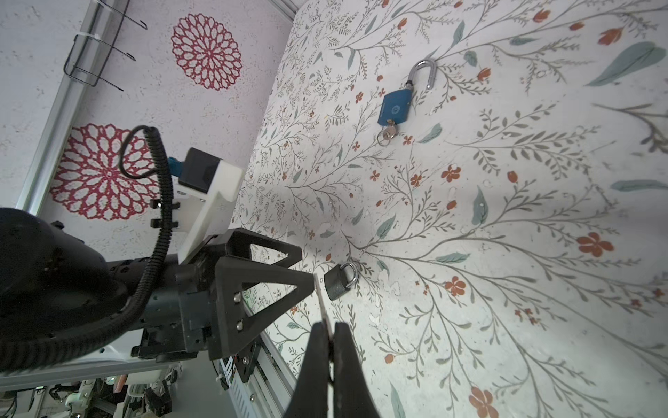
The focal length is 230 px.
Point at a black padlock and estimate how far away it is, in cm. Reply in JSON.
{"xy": [339, 282], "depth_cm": 27.7}
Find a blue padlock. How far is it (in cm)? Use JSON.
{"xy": [395, 106], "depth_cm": 27.8}
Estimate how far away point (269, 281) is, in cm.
18.5
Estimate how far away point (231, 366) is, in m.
0.439
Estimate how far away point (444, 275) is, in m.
0.204
